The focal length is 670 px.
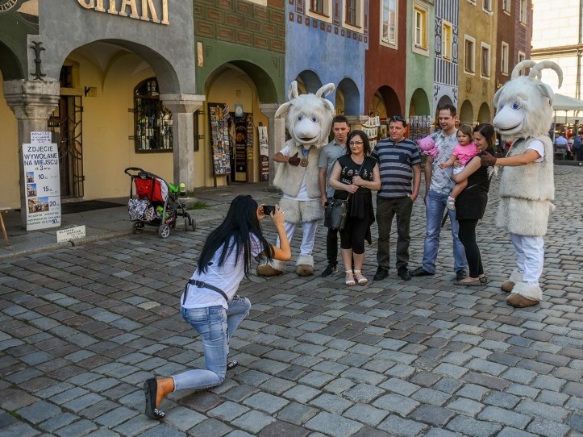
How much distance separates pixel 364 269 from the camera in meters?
7.90

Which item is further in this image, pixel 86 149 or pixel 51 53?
pixel 86 149

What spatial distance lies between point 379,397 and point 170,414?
1.29 m

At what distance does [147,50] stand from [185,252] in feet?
16.6

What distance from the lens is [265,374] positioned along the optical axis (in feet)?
15.2

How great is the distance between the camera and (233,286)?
13.9 ft

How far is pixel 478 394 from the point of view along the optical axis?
4223mm

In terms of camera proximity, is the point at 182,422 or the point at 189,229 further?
the point at 189,229

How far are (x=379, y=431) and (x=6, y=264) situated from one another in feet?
19.4

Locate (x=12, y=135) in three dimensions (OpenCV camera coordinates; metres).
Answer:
(-5.34, -1.60, 12.79)

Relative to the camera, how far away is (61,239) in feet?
30.0

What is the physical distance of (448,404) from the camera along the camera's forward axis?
409 centimetres

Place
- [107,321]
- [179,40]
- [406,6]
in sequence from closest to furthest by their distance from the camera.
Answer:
[107,321], [179,40], [406,6]

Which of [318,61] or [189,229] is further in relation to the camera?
[318,61]

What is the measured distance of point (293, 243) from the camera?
31.7 feet

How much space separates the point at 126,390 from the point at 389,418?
5.69ft

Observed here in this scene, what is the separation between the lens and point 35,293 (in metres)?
6.79

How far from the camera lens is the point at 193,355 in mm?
5036

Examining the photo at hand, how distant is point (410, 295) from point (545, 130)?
2.04 metres

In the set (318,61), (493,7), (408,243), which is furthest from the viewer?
(493,7)

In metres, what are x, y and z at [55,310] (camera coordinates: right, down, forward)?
(-2.21, 0.86, 6.27)

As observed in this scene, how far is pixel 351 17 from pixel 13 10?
11.5 m

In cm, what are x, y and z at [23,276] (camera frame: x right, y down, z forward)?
(-299, 65, 749)
